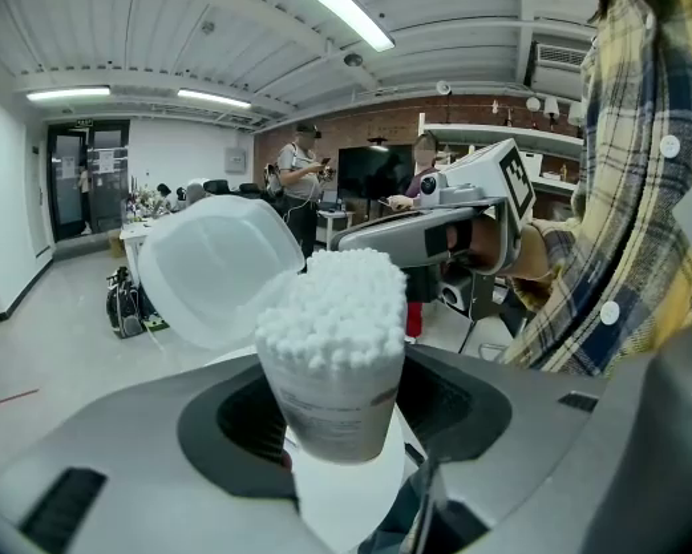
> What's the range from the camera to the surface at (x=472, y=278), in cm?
16
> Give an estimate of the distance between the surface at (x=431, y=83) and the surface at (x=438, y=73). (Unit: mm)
213
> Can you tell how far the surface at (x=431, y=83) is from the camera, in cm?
180
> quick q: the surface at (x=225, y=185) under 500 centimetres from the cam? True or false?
True
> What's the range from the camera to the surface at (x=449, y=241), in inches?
5
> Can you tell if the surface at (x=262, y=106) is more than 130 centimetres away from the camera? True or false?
True
